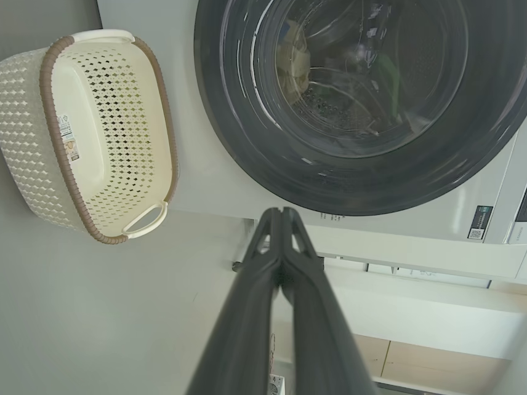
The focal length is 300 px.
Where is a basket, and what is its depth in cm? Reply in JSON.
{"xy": [74, 91], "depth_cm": 48.4}
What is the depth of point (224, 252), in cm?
127.4
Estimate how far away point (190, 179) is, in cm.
57.0
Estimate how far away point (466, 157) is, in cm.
41.0
